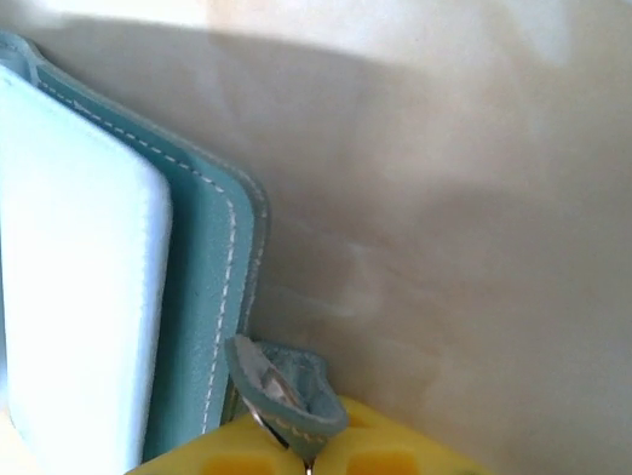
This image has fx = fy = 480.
[request] Pixel (360, 182) is how far from the camera? Answer in a sentence.
[reply] Relative to the camera, pixel (360, 182) sits at a depth of 77 mm.
[request] How far is pixel (349, 446) from me, looking through this camera? Answer in a sentence.
[reply] Pixel (349, 446) is at a depth of 71 mm.
[request] how far away is pixel (595, 350) from the camera in this shot
Answer in a sentence.
[reply] The z-distance from the camera to pixel (595, 350) is 68 mm.
[request] Please verify whether the lens is less than 100 mm from pixel (535, 429).
[reply] Yes.
[request] What's the camera's distance to pixel (205, 132)? Answer in a sentence.
[reply] In camera coordinates, pixel (205, 132) has a depth of 88 mm.
[request] Distance from camera: which is greater, pixel (233, 468) or pixel (74, 361)? Answer in a sentence.
[reply] Of pixel (233, 468) and pixel (74, 361), the more distant from the viewpoint is pixel (74, 361).
[request] If you measured straight from pixel (74, 361) to pixel (595, 350) with a ruler, what would you get? Answer in a sentence.
[reply] The distance separating pixel (74, 361) and pixel (595, 350) is roughly 93 mm.
[request] Please give distance of pixel (360, 182) from pixel (349, 446). Answer in a sentence.
[reply] The distance separating pixel (360, 182) and pixel (349, 446) is roughly 41 mm.
